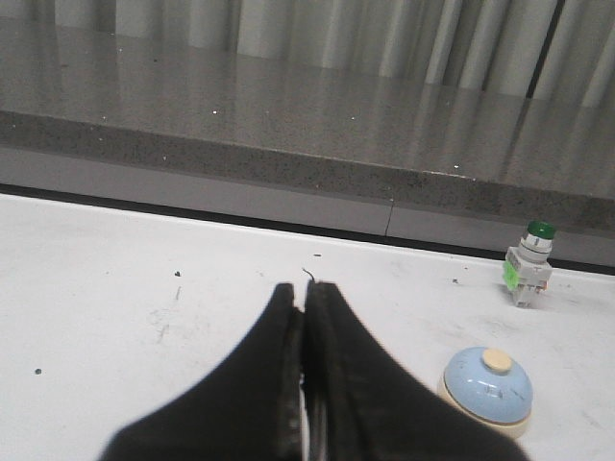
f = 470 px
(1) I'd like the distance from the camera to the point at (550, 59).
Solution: Around 1067 millimetres.
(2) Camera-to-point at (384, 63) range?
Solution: Around 1086 millimetres.
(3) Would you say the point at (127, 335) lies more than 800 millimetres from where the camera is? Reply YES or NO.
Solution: NO.
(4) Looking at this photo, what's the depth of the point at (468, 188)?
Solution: Around 511 millimetres.
